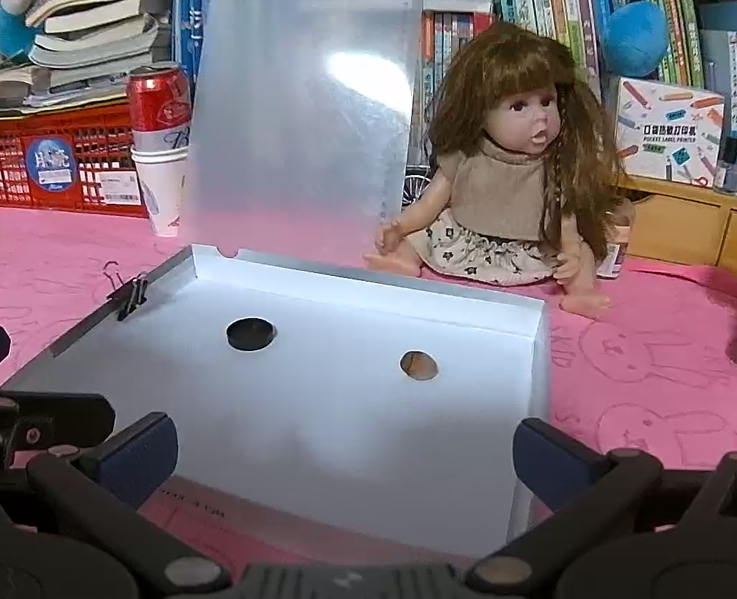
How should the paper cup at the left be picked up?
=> Gently, without squeezing or tipping it
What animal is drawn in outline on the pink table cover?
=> A rabbit
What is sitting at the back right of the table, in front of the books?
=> It is a doll with long brown hair.
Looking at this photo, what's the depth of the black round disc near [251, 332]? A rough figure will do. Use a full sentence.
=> From the lens, the black round disc near [251, 332] is about 38 cm away.
